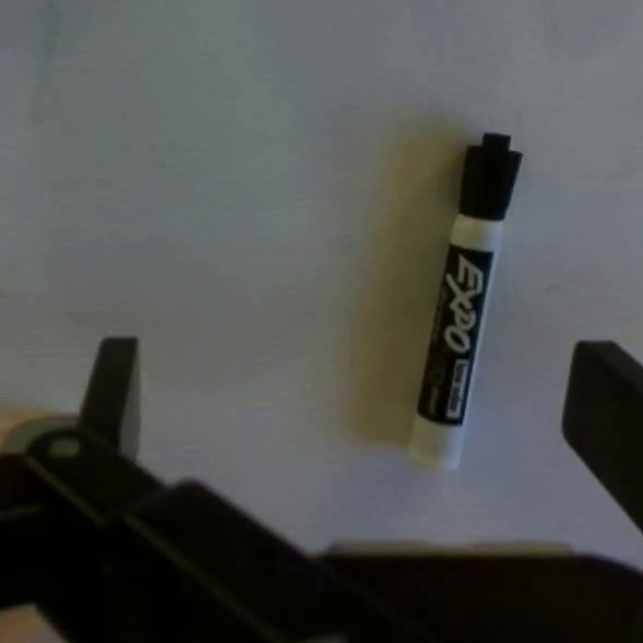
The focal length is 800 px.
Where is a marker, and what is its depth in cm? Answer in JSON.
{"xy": [489, 161], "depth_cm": 27.1}
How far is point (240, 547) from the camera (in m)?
0.09
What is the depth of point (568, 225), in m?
0.29
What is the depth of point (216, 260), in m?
0.28
